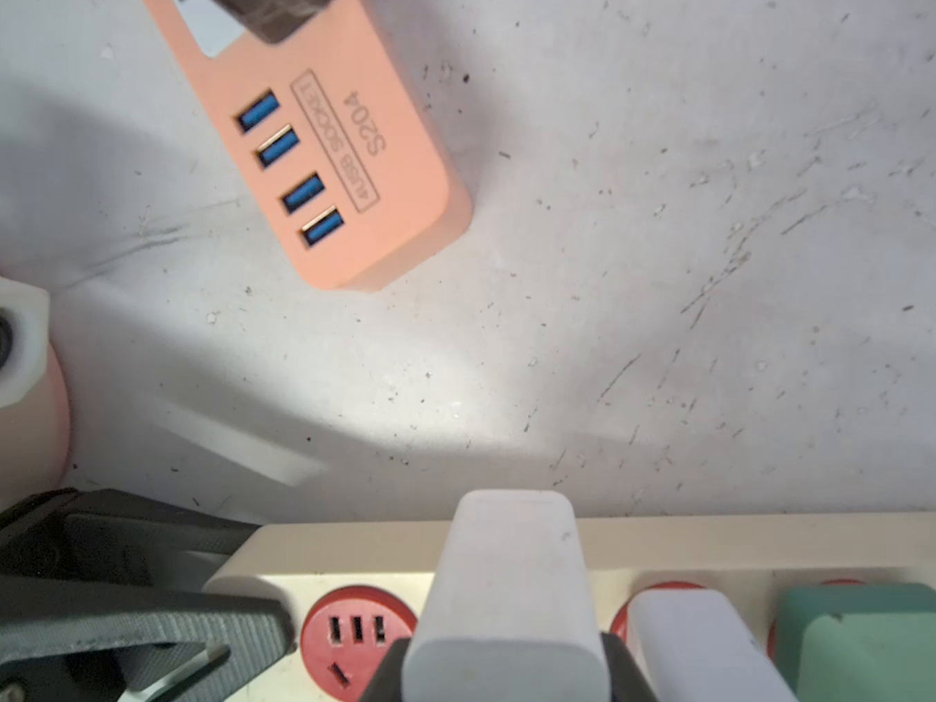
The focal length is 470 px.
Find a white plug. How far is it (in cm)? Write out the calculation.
Pixel: (506, 676)
Opposite edges: (406, 656), (604, 656)
Size in pixels = 604 - 406 = 198 px
Physical size ~ 3.0 cm
Depth = focal length * physical size / size in pixels = 470 * 3.0 / 198 = 7.1 cm
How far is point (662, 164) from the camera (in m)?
0.141
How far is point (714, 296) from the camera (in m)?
0.147
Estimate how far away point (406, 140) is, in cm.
11.8
